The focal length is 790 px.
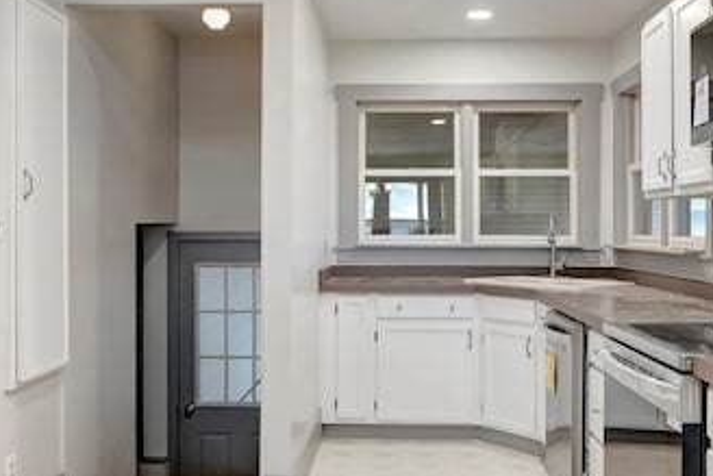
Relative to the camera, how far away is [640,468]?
225cm

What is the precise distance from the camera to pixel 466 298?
4615mm

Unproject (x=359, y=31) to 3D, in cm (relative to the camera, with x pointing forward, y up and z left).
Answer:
(495, 128, -2)

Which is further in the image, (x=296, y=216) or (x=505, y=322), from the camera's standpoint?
(x=505, y=322)

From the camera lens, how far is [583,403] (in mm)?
3075

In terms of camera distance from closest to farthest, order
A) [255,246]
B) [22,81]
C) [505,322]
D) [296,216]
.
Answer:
[22,81] → [296,216] → [505,322] → [255,246]

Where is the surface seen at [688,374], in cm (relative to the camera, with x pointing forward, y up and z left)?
(193, -34, -83)

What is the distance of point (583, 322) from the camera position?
10.1ft

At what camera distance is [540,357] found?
4026 mm

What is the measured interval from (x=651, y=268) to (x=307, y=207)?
76.9 inches

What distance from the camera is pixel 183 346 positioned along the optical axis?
17.4ft

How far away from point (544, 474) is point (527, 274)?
1522 mm

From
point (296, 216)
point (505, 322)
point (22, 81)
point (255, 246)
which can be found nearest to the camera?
point (22, 81)

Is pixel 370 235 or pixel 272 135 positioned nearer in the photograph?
pixel 272 135

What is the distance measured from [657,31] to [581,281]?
6.42ft

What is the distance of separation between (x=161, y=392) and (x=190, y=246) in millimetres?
981

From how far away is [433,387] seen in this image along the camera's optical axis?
463cm

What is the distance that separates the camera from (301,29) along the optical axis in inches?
145

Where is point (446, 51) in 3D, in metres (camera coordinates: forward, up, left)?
(5.17, 1.22, -0.59)

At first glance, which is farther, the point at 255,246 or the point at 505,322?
the point at 255,246

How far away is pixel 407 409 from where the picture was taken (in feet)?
15.2

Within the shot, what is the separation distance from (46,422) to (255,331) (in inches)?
86.8

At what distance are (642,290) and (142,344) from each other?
10.2 ft
